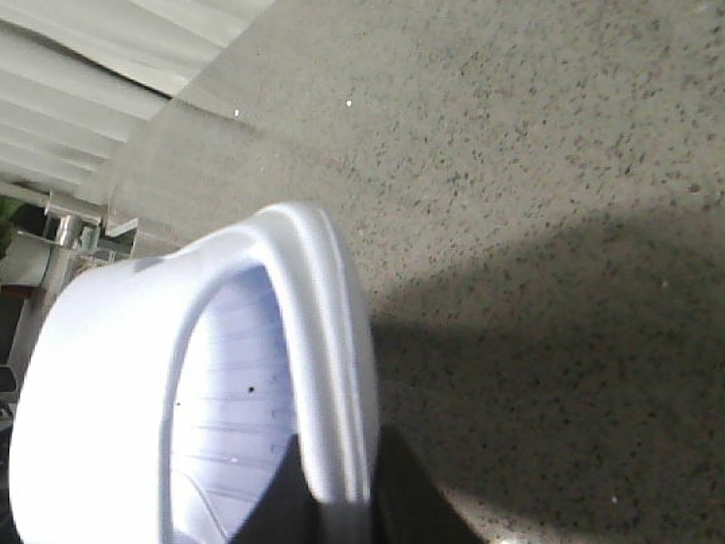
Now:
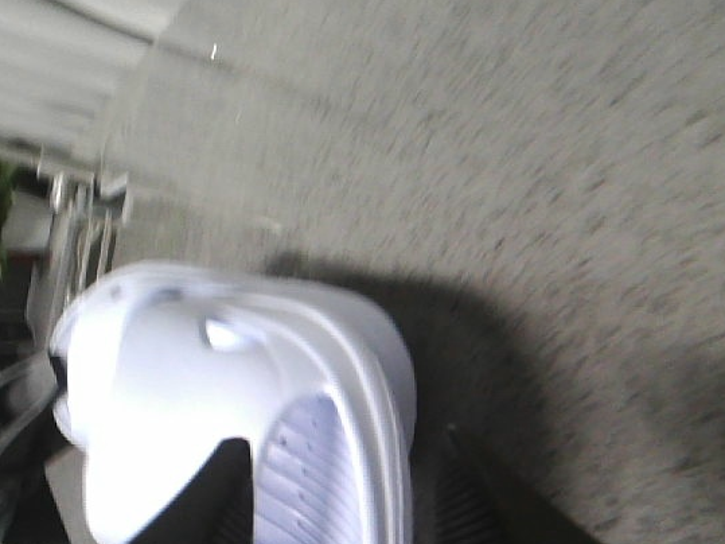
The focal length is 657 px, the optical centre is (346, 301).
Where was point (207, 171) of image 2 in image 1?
[227, 219]
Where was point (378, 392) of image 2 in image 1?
moved
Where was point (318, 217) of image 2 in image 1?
hidden
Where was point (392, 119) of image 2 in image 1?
[417, 179]
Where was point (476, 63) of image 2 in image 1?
[498, 136]
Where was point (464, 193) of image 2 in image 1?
[487, 245]
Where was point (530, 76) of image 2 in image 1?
[547, 149]
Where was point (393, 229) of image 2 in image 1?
[418, 275]
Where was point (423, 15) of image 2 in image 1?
[448, 92]
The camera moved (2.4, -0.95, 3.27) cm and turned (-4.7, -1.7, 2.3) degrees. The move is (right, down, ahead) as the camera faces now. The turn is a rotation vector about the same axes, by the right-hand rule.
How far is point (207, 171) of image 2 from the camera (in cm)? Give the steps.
Match in image 1: (227, 219)
Lens distortion: small
Without the rotation = (227, 219) rotated by (4.7, 1.7, -2.3) degrees = (241, 169)
Parallax in x = 241 - 207 = 34 px
Pixels from centre = 241 - 346 = -105 px
Depth = (focal length * move right - pixels from centre * move ahead) / parallax = (657 * 2.4 - (-105) * 3.27) / 34 = (1576.8 - (-343.35)) / 34 = 1920.15 / 34 = 56.5 cm
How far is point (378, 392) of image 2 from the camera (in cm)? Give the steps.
Match in image 1: it moved, so can't triangulate
Estimated depth ~ 17.3 cm
